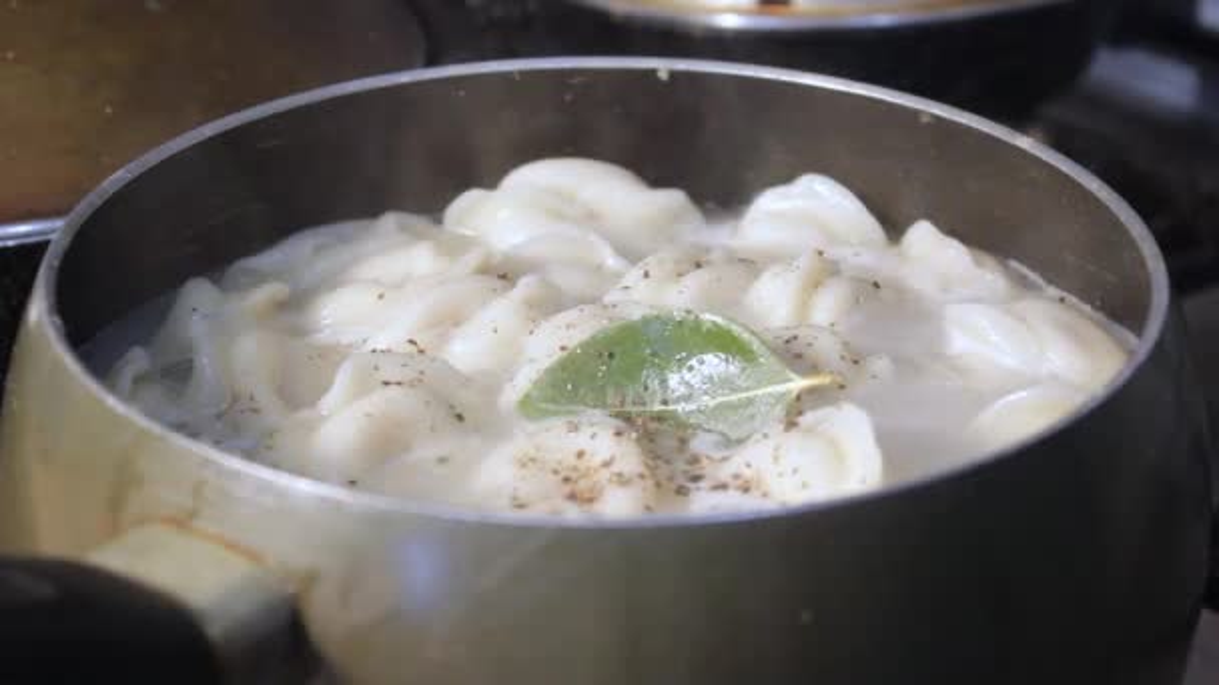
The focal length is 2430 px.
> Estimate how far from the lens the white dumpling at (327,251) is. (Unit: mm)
It's roughly 503 millimeters from the lens.
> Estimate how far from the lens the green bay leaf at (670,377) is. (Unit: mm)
It's roughly 419 millimeters from the lens.
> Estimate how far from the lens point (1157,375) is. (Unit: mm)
It's roughly 372 millimeters from the lens.
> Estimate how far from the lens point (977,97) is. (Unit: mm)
It's roughly 645 millimeters from the lens.
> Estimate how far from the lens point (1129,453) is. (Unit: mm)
It's roughly 363 millimeters from the lens.
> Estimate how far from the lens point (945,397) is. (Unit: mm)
It's roughly 440 millimeters from the lens.
